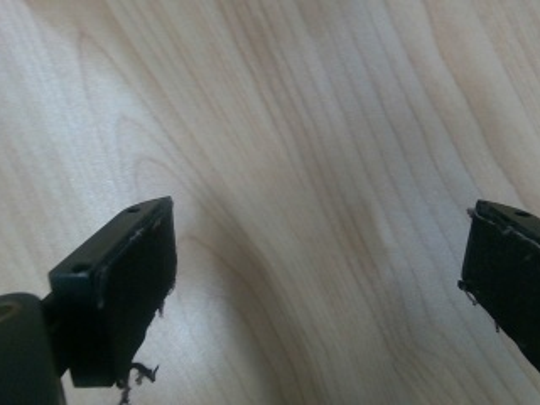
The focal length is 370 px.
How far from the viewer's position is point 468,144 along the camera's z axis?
0.129 meters

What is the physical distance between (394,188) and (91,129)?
4.11 inches

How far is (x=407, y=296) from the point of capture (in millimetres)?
128

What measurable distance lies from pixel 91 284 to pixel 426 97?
120mm

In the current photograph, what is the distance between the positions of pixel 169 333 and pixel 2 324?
0.226ft

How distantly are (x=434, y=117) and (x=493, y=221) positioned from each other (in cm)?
5.9

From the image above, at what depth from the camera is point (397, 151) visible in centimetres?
12.8

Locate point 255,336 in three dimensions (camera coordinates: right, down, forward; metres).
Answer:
(-0.005, 0.046, 0.125)

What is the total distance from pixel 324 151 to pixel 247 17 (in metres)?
0.053

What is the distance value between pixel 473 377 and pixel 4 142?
17.9 centimetres

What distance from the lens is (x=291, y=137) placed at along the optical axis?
0.126m

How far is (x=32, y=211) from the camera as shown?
12.2 centimetres

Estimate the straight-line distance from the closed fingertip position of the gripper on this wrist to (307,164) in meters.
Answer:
0.024

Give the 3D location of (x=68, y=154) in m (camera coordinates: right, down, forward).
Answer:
(-0.066, -0.016, 0.123)

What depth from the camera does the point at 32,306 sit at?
6.4cm

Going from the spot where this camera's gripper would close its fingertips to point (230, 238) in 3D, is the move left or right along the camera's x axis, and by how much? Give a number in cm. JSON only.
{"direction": "left", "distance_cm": 2.6}

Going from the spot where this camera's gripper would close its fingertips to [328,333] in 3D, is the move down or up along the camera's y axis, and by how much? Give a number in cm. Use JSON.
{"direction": "down", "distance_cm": 3.9}

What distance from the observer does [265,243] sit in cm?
12.5

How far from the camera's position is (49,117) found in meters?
0.122

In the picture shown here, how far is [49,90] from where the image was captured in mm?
123

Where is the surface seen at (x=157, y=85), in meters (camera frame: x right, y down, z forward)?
(-0.037, -0.039, 0.124)

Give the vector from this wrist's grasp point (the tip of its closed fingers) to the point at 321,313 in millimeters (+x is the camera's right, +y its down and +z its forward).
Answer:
(5, 32, 14)
